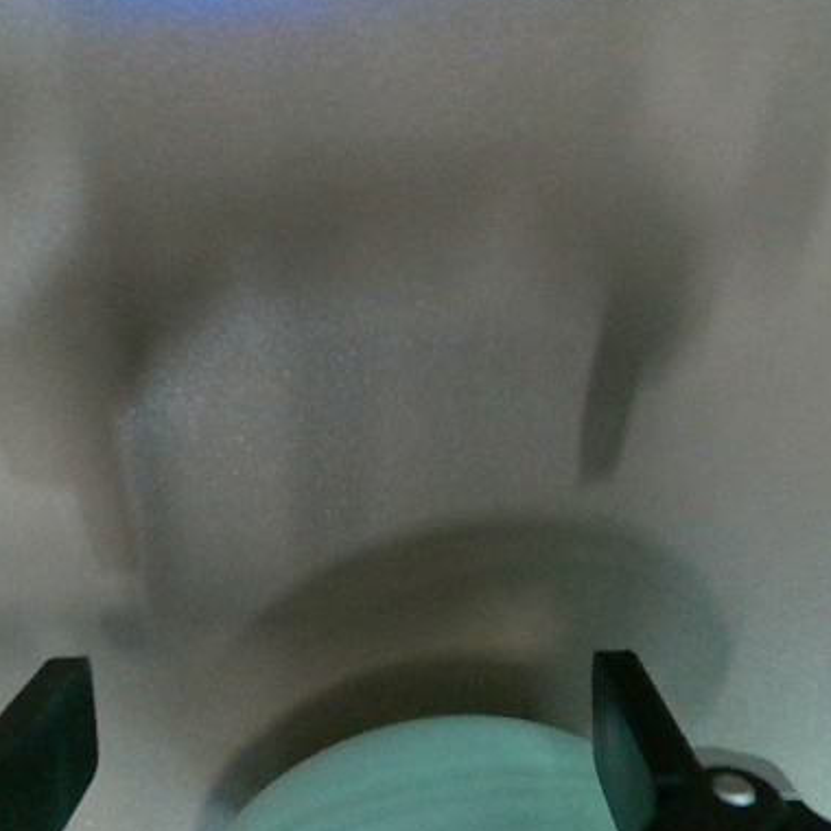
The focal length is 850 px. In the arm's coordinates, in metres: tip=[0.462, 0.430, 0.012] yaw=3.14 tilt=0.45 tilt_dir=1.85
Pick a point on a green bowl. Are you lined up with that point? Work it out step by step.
Green bowl: at (420, 799)
Where the gripper would land: (341, 609)
Error right in the image ≈ 0.011 m
Error up in the image ≈ -0.011 m
Image right, in the arm's axes = (cos(yaw), sin(yaw)) = (cos(3.14), sin(3.14)) = (-1.000, 0.002)
Image up, in the arm's axes = (-sin(yaw), cos(yaw)) = (-0.002, -1.000)
Move = error right × image right + error up × image up = 0.011 × (-1.000, 0.002) + (-0.011) × (-0.002, -1.000) = (-0.011, 0.011) m
Goal = tip + move = (0.462, 0.430) + (-0.011, 0.011) = (0.451, 0.441) m
Distance to move = √((-0.011)² + 0.011²) = 0.016 m
Lined up (within 0.02 m)? 0.016 < 0.02, so yes
